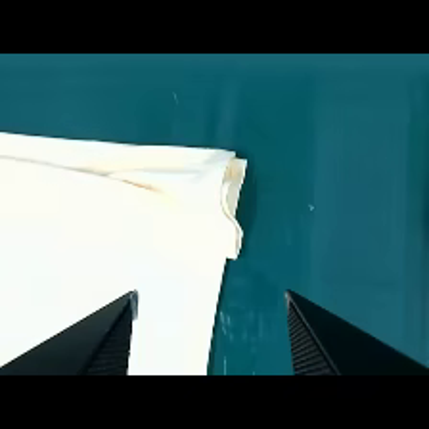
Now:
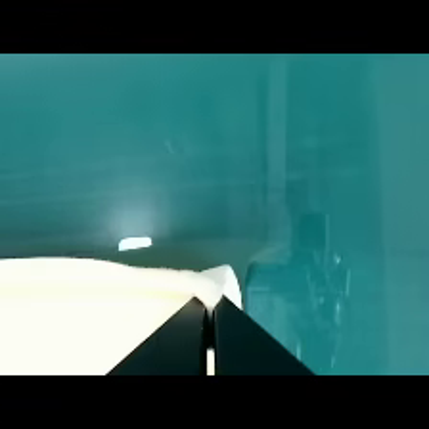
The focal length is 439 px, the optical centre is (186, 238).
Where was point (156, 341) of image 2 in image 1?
on the gripper
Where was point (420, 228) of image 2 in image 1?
[378, 189]
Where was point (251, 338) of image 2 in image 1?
on the gripper
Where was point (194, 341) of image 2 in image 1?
on the gripper
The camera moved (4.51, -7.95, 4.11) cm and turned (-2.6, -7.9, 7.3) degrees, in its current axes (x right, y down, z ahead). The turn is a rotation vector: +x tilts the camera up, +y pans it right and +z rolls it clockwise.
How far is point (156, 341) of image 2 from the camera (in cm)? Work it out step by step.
In image 1: it moves with the camera, so can't triangulate
Depth: about 12.3 cm
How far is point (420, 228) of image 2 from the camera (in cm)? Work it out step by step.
In image 1: (378, 189)
Lens distortion: small
Corrected for the turn = (378, 189) rotated by (2.6, 7.9, -7.3) degrees = (447, 134)
Disparity in y = 134 - 228 = -94 px
Pixels from centre = 134 - 238 = -104 px
Depth = (focal length * move down - pixels from centre * move ahead) / disparity = (439 * (-7.95) - (-104) * 4.11) / (-94) = (-3490.05 - (-427.44)) / (-94) = -3062.61 / (-94) = 32.6 cm
